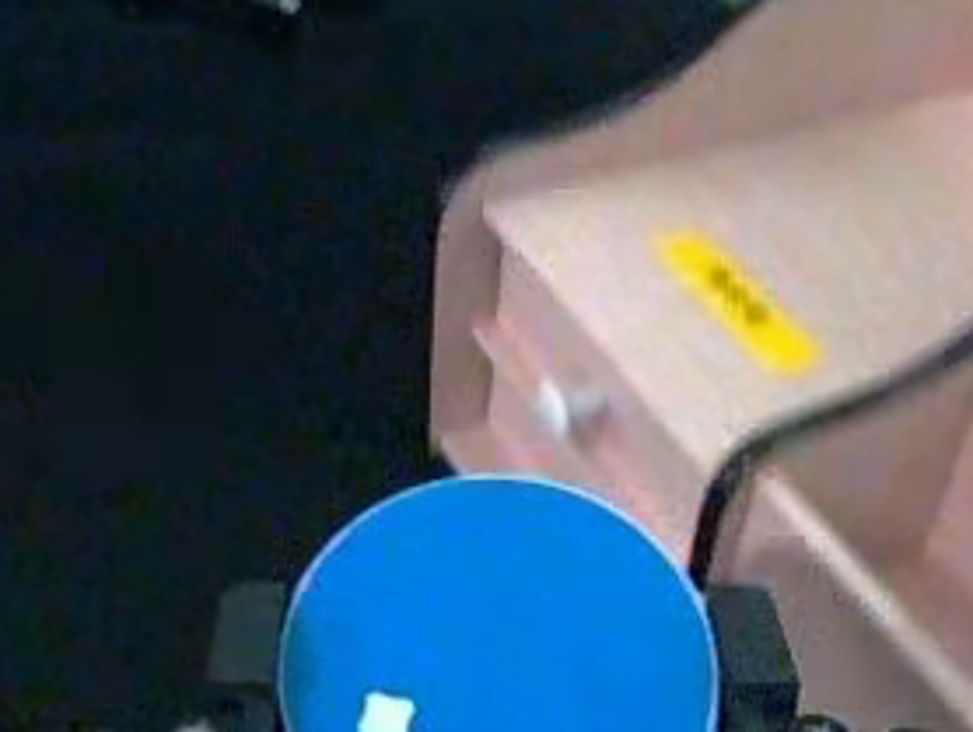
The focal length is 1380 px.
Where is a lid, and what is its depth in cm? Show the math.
Position in the image: (498, 681)
Endpoints: (281, 681), (715, 681)
Apparent size = 715 − 281 = 434 px
Physical size ≈ 4.6 cm
Distance from the camera = focal length × physical size / apparent size = 1380 × 4.6 / 434 = 14.6 cm
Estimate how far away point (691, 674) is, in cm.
14.5
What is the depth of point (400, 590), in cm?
15.3
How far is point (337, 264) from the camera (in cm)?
46.0
